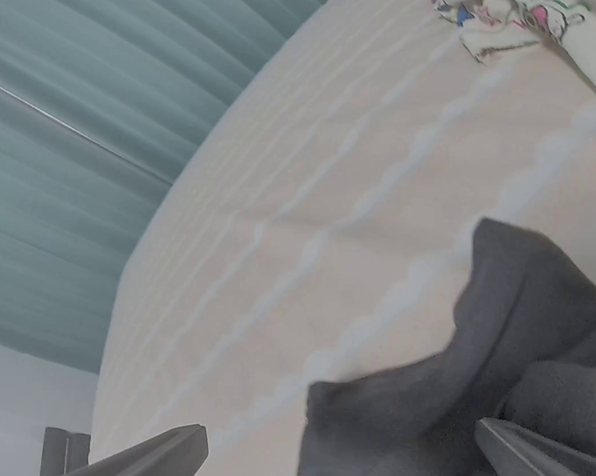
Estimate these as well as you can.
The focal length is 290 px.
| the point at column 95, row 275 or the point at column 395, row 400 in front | the point at column 395, row 400 |
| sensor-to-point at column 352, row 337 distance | 15 centimetres |
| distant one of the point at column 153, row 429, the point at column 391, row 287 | the point at column 153, row 429 |
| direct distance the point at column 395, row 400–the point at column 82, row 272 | 191 centimetres |
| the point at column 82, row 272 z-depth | 151 centimetres |
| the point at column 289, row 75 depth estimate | 55 centimetres |
